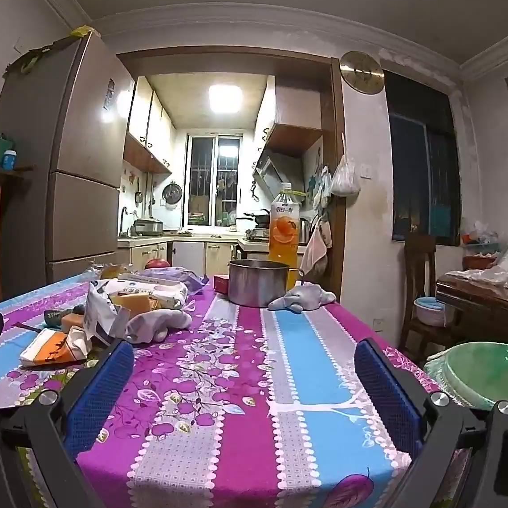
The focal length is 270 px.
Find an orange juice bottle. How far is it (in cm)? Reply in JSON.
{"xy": [285, 208], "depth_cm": 71.7}
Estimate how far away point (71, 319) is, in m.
0.331
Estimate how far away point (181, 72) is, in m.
1.662
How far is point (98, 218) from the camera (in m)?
1.151
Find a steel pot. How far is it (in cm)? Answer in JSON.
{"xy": [258, 282], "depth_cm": 56.7}
